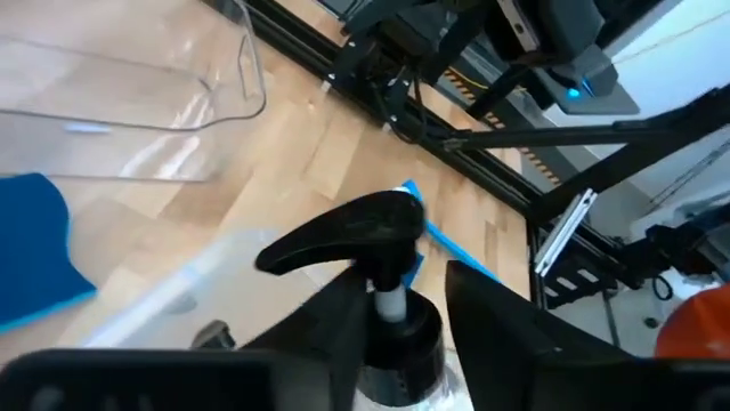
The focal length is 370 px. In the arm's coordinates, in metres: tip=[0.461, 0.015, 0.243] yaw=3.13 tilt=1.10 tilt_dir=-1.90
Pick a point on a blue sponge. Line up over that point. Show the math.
Blue sponge: pixel (43, 285)
Going straight down, the gripper lands at: (211, 409)
Error right in the image ≈ -0.132 m
Error up in the image ≈ 0.063 m
Image right, in the arm's axes = (cos(yaw), sin(yaw)) = (cos(3.13), sin(3.13)) = (-1.000, 0.012)
Image up, in the arm's axes = (-sin(yaw), cos(yaw)) = (-0.012, -1.000)
Move = error right * image right + error up * image up = -0.132 * (-1.000, 0.012) + 0.063 * (-0.012, -1.000) = (0.131, -0.065) m
New position = tip + move = (0.461, 0.015) + (0.131, -0.065) = (0.592, -0.050) m
Distance to move = sqrt(0.131^2 + (-0.065)^2) = 0.146 m
Lined up to begin with (within 0.02 m)? 0.146 >= 0.02, so no
